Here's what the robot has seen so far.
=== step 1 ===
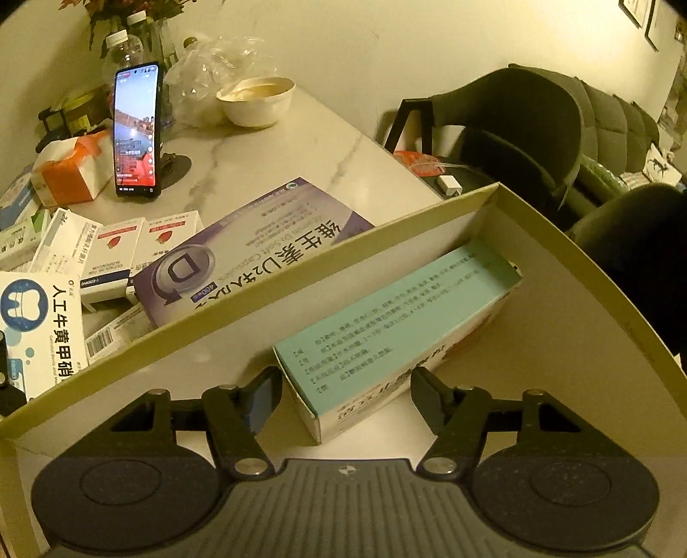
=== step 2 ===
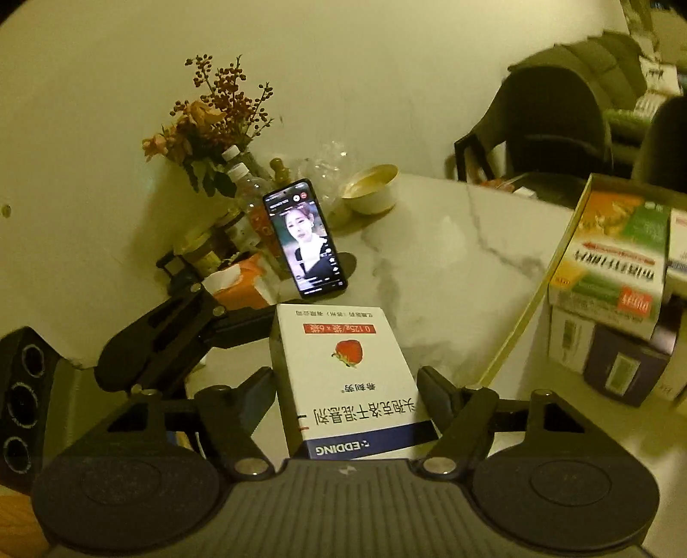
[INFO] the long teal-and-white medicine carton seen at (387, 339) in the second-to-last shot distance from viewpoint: 140 mm
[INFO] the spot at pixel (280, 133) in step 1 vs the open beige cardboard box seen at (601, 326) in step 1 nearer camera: the open beige cardboard box seen at (601, 326) in step 1
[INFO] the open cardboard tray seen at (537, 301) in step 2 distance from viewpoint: 181 mm
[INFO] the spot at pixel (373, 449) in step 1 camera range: 181 mm
